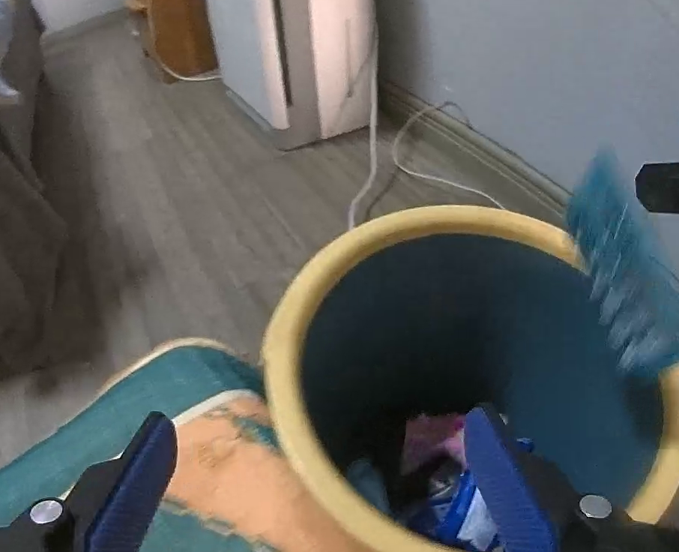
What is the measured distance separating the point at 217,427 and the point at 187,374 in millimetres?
45

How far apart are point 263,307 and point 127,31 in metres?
2.146

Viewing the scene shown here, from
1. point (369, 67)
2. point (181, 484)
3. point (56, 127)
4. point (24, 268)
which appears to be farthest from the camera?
point (56, 127)

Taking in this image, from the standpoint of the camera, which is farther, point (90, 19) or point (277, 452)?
point (90, 19)

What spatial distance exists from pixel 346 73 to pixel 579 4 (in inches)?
19.35

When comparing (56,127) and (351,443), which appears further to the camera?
(56,127)

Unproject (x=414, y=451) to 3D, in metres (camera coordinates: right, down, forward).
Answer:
(0.067, 0.152, 0.380)

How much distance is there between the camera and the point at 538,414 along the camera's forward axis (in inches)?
15.14

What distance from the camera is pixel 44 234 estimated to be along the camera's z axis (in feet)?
2.054

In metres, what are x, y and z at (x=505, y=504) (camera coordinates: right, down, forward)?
(0.035, 0.047, 0.083)

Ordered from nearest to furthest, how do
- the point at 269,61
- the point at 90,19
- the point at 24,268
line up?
the point at 24,268
the point at 269,61
the point at 90,19

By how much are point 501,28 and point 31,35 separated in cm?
159.8

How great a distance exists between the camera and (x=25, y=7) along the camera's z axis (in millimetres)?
1254

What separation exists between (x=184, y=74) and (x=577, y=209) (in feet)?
4.594

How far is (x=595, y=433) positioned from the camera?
0.306 meters

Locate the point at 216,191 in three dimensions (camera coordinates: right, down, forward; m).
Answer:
(-0.227, -0.158, 0.830)

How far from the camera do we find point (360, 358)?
34.4 cm

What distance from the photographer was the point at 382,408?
0.425 meters

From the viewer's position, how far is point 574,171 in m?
0.636

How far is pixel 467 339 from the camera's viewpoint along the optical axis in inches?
15.58

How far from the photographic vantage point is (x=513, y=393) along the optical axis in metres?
0.407

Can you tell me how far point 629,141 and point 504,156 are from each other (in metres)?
0.255
